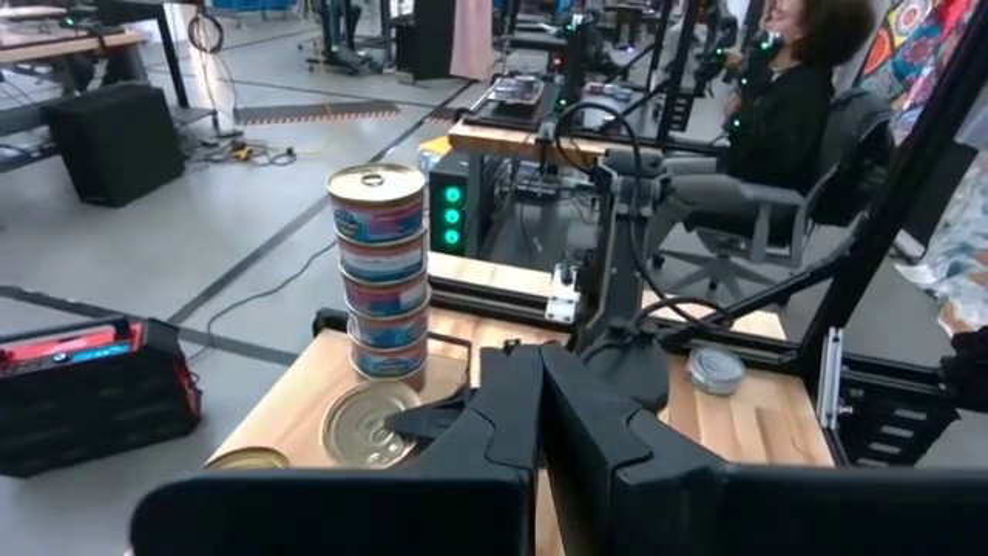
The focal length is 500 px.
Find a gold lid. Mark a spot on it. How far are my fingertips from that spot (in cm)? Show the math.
Where the fingertips would meet: at (543, 370), depth ~ 11.0 cm
Gold lid: at (372, 184), depth ~ 44.5 cm
Forward = object depth - fingertip depth = 44.5 - 11.0 = 33.5 cm
Right of the fingertips ~ -12.1 cm
Down from the fingertips ~ -10.6 cm
Total distance = sqrt(forward**2 + right**2 + down**2) = sqrt(33.5**2 + (-12.1)**2 + (-10.6)**2) = 37.2 cm
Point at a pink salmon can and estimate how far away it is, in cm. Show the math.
Pixel: (382, 300)
Edges: (345, 293), (426, 293)
Apparent size = 426 - 345 = 81 px
Real size ~ 7.8 cm
Depth = focal length * real size / apparent size = 500 * 7.8 / 81 = 48.1 cm
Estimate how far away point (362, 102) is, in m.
4.794
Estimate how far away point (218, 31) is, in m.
3.853
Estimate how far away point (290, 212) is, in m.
2.952
